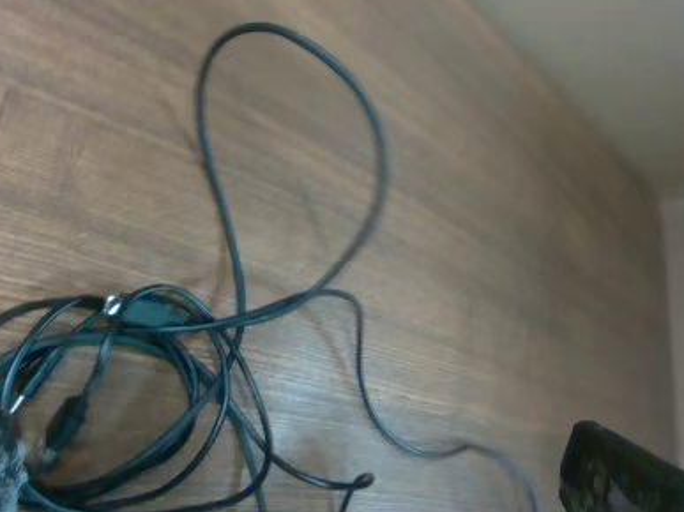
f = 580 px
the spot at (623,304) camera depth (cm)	75.6
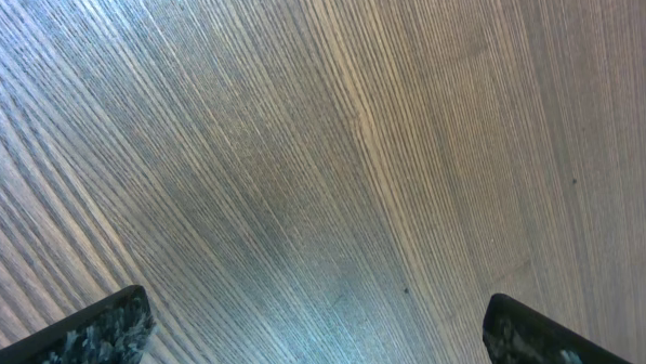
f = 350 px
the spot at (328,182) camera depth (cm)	18.8
